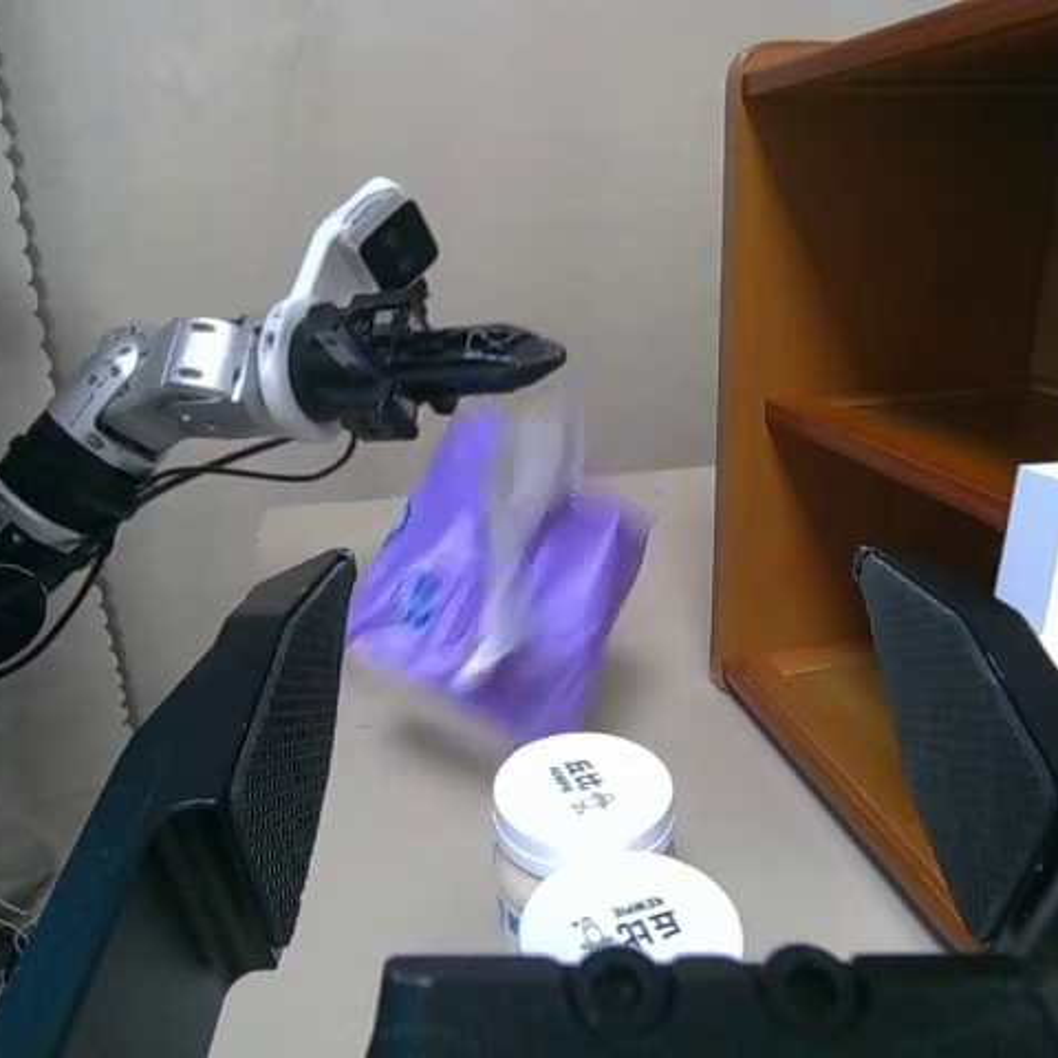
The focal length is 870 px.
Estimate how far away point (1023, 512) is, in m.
0.214
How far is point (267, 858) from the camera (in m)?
0.075
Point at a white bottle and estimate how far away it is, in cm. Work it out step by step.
Position in the image: (580, 794)
Opposite edges: (497, 862), (657, 760)
Size in the image = √((657 − 497)² + (862 − 760)²) = 190 px
Physical size ≈ 5.7 cm
Depth = focal length × physical size ÷ size in the image = 870 × 5.7 ÷ 190 = 26.1 cm
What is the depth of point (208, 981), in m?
0.074
